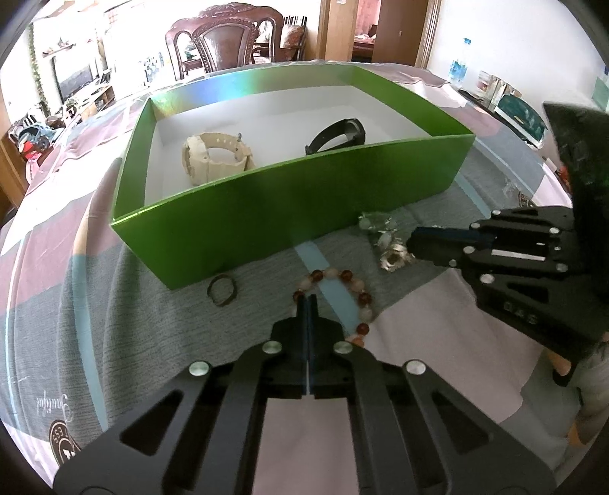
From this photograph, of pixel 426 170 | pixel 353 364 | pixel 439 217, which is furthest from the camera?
pixel 439 217

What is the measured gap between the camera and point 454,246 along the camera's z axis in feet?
0.393

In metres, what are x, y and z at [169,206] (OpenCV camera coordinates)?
(-0.059, -0.016, 0.089)

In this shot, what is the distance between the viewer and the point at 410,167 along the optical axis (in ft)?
0.486

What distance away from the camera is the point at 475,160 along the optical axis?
0.861ft

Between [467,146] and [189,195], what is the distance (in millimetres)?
218

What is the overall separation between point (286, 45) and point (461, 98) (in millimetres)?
2187

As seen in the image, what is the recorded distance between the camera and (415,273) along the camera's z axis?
15.6cm

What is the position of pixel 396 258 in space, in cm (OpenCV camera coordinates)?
(6.3, 1.2, 15.4)

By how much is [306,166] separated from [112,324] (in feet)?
0.504

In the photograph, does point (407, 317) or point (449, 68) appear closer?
point (407, 317)

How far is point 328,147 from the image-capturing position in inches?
9.06

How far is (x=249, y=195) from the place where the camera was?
0.348 feet

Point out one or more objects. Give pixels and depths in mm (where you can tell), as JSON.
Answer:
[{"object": "black watch", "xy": [337, 137], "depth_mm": 241}, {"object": "cream watch", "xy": [217, 156]}, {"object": "thin dark ring", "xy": [223, 289]}, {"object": "cloth-covered counter", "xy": [95, 324]}, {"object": "red-and-white bead bracelet", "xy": [345, 293]}, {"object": "green box", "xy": [305, 213], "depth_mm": 138}]

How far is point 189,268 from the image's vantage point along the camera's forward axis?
127mm

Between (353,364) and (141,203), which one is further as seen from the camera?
(141,203)

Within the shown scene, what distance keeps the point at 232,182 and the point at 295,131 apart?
0.186 m

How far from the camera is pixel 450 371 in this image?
4.45 inches
